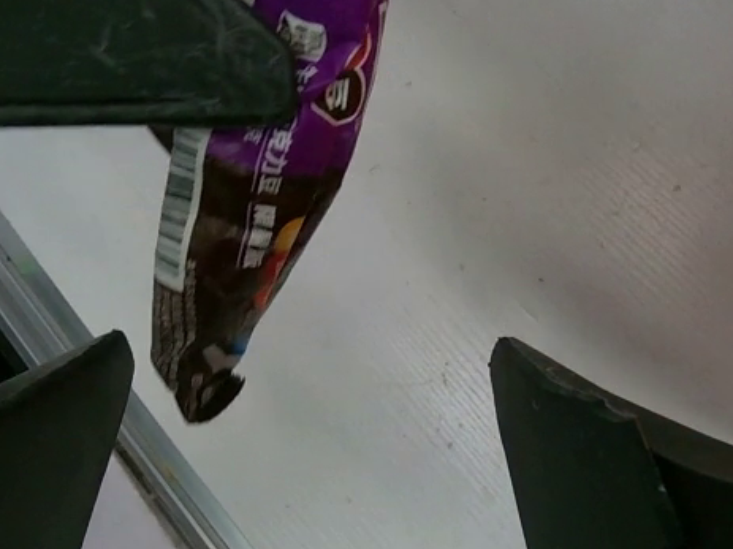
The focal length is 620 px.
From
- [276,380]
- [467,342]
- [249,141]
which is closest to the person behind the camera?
[249,141]

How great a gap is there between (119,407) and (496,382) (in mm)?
88

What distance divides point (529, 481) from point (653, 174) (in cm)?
19.8

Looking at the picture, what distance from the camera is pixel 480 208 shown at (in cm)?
30.1

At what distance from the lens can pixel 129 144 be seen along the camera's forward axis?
37.0cm

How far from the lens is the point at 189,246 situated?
11.4cm

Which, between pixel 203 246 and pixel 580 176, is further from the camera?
pixel 580 176

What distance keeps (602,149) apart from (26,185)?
35.2 cm

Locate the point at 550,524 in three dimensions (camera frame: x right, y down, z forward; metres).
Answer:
(0.033, 0.044, 0.111)

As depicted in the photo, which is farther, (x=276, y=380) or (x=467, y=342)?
(x=276, y=380)

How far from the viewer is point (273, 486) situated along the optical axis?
0.35m

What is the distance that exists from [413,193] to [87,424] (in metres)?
0.22

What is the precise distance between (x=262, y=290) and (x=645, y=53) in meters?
0.23

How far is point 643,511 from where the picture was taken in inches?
3.08

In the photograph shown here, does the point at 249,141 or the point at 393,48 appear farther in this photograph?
the point at 393,48

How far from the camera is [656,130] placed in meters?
0.27

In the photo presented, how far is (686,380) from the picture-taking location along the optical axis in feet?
0.90

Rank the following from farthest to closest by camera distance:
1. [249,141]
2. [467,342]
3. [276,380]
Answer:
1. [276,380]
2. [467,342]
3. [249,141]

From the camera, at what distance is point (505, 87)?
0.29 m

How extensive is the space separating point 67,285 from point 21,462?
1.081 ft

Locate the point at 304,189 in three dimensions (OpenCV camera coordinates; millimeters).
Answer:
(-12, -16, 115)

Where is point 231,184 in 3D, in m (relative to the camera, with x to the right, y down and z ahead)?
(-0.024, -0.016, 0.109)

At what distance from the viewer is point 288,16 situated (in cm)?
10.2
